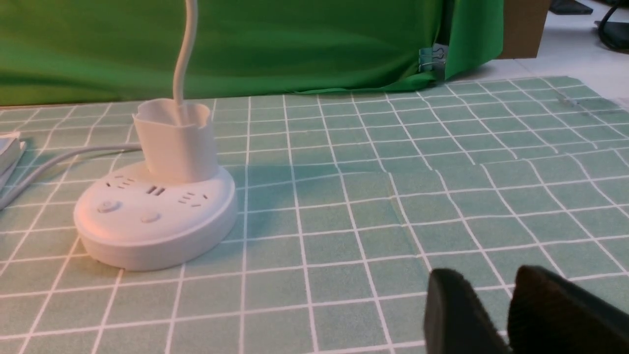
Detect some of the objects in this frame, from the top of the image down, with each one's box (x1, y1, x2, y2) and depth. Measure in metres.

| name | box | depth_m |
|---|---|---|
| green cloth | [0, 0, 502, 105] | 0.610 |
| brown cardboard box | [498, 0, 551, 59] | 0.722 |
| metal binder clip | [419, 47, 446, 72] | 0.637 |
| white round power strip | [74, 162, 237, 271] | 0.357 |

